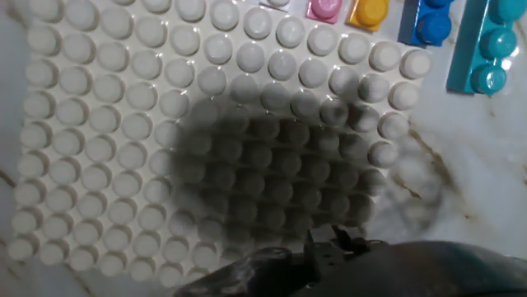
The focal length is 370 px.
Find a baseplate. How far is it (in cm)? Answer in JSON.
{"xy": [275, 132], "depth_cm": 38.1}
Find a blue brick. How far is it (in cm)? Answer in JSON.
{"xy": [425, 21], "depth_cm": 33.9}
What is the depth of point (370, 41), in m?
0.37
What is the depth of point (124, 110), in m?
0.37
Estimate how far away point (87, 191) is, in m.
0.39
